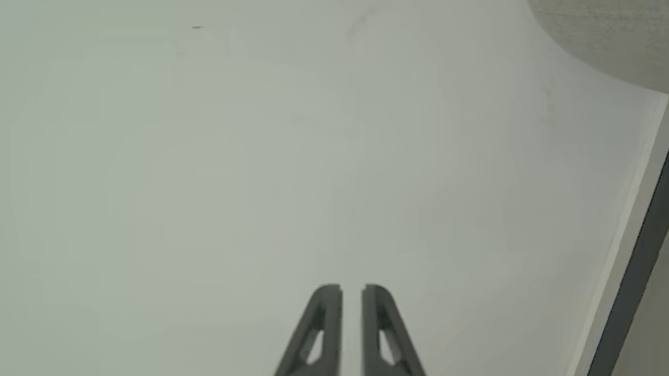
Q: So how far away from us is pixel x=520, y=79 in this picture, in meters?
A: 0.555 meters
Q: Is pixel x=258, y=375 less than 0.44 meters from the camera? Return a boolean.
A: false
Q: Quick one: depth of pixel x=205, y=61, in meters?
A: 0.542 meters
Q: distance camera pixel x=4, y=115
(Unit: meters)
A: 0.546 meters
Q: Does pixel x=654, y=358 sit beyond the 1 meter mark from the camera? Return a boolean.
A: false
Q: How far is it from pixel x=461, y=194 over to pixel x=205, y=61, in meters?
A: 0.320 meters
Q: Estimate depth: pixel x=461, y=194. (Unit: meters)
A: 0.591 meters
